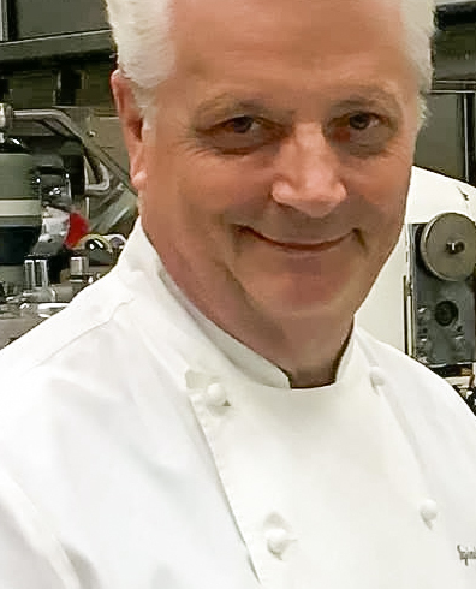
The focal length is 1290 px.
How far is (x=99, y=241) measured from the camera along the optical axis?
2.60 m

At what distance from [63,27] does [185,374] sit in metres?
1.89

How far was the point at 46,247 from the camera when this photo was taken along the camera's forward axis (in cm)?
253

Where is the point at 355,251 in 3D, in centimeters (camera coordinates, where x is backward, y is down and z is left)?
(-100, -3, -9)

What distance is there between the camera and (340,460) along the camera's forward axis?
42.3 inches

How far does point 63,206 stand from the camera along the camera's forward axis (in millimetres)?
2616

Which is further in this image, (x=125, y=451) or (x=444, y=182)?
(x=444, y=182)

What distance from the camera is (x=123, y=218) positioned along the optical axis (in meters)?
2.94

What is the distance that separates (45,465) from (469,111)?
2432mm

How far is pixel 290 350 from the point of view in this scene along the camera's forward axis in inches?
41.4

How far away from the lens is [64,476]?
90cm

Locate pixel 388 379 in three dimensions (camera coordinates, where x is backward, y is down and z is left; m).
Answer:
(-1.24, 0.08, -0.14)

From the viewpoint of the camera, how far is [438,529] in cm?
111

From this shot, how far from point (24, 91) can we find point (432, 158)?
998 mm

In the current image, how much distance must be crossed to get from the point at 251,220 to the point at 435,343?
96cm

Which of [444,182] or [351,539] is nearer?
[351,539]

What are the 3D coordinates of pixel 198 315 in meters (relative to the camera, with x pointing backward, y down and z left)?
(-1.04, 0.02, 0.03)

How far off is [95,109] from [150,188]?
2133 millimetres

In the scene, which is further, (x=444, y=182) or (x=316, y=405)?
(x=444, y=182)

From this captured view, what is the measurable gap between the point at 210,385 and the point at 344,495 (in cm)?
15

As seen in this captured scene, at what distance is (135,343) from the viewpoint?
1.01 metres
